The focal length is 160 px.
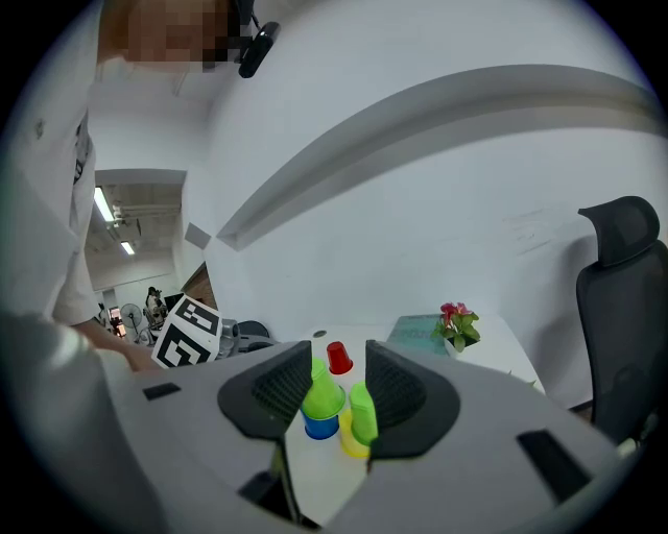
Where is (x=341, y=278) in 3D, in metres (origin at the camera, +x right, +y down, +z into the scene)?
(0.015, 0.059, 0.683)

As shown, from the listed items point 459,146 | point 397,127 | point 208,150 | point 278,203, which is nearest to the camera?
point 459,146

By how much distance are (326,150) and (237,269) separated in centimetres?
109.0

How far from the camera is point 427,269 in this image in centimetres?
49.6

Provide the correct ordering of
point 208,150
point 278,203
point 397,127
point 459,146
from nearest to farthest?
1. point 459,146
2. point 397,127
3. point 278,203
4. point 208,150

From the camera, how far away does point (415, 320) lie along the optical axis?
19.73 inches

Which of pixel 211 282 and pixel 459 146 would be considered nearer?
pixel 459 146

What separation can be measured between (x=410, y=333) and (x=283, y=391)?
471 mm

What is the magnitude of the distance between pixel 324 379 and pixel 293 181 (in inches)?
30.11

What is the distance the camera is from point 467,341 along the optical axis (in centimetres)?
25.9

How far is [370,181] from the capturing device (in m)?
0.539

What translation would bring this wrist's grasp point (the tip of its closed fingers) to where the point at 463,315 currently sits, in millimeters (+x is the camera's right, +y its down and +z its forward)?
(277, 55, 173)

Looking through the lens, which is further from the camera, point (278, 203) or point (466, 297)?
point (278, 203)

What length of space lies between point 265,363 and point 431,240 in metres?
0.546

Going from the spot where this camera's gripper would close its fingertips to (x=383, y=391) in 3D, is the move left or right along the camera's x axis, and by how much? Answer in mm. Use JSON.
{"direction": "right", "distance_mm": 36}

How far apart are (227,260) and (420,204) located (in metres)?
1.310

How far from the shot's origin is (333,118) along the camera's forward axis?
15.58 inches

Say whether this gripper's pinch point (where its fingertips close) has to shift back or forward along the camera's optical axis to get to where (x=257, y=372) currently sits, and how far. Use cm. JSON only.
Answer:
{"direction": "back", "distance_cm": 4.6}

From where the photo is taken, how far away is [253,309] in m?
1.190

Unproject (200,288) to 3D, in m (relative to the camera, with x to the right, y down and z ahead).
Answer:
(-2.506, 0.419, 2.338)

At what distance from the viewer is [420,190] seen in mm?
460

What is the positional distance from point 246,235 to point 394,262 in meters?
1.010

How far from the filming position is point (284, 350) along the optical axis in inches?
3.43

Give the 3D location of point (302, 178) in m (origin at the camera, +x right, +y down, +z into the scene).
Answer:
(-0.169, -0.406, 0.676)

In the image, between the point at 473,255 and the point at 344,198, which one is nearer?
the point at 473,255

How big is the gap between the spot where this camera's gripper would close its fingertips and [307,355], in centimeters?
1.8

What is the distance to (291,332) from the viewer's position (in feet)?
3.156
